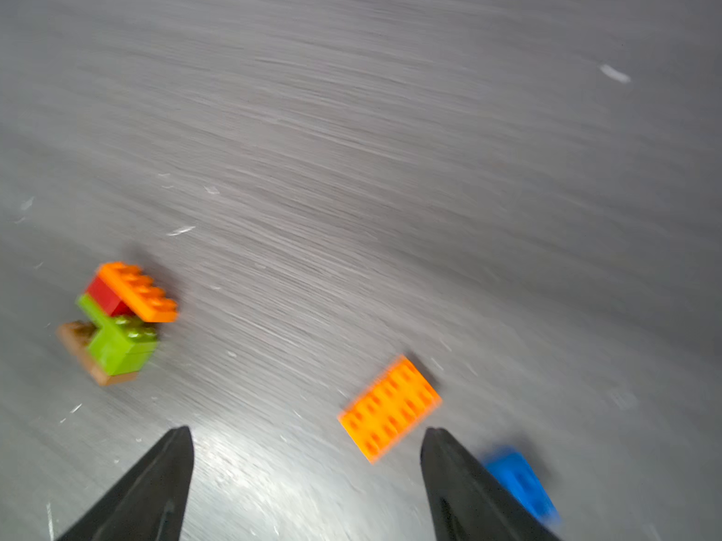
Aligning the TCP with the loose orange oblong brick requires a shift to the right.
Depth-wise, along the approach, the loose orange oblong brick lies in front of the fingers by 0.09 meters.
